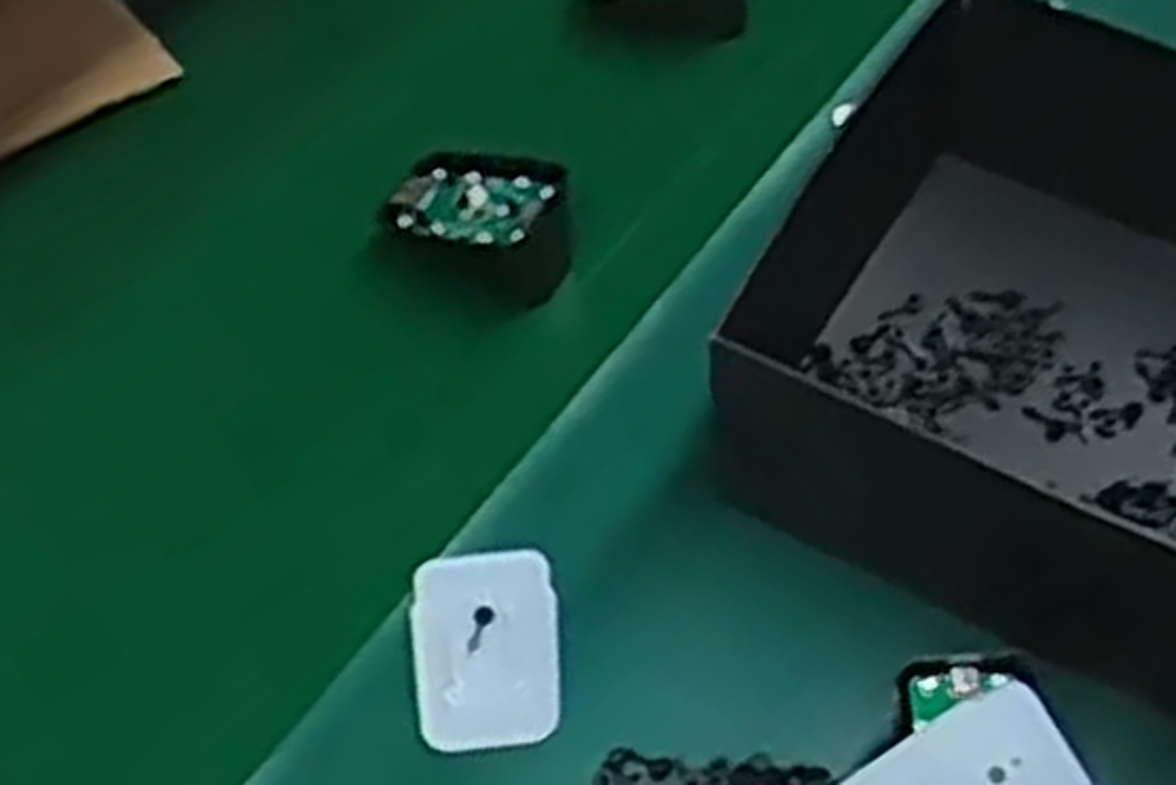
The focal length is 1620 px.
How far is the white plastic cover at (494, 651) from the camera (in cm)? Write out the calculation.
Edge pixels: (485, 552), (485, 751)
Real span: about 6.3 cm
Apparent span = 751 - 552 = 199 px
Distance = focal length * real span / apparent span = 1620 * 6.3 / 199 = 51.3 cm
